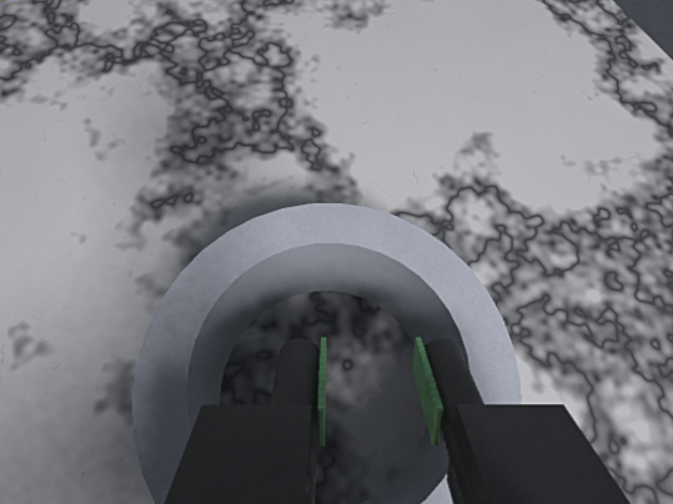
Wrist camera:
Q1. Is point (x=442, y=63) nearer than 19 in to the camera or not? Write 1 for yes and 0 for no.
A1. 1

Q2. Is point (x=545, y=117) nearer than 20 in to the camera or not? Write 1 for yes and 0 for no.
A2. 1

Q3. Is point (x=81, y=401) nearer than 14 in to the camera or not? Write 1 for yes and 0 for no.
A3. 1

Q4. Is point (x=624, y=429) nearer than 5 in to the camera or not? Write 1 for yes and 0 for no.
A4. 0

